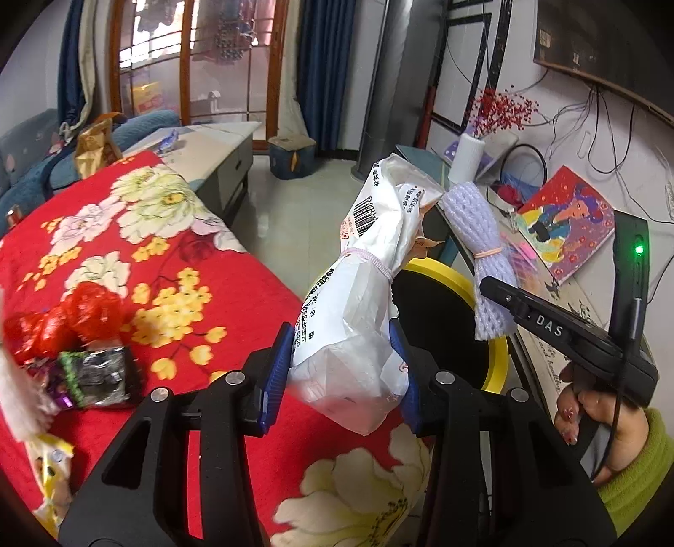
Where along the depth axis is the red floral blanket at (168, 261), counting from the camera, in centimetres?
Approximately 22.9 cm.
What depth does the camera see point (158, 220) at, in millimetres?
Approximately 268 mm.
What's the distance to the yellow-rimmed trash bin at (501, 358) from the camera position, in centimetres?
Approximately 26.6 cm.
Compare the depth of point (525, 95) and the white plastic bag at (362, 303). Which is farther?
Point (525, 95).
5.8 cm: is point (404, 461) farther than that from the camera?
Yes.
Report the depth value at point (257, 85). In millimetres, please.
Approximately 1674 mm.
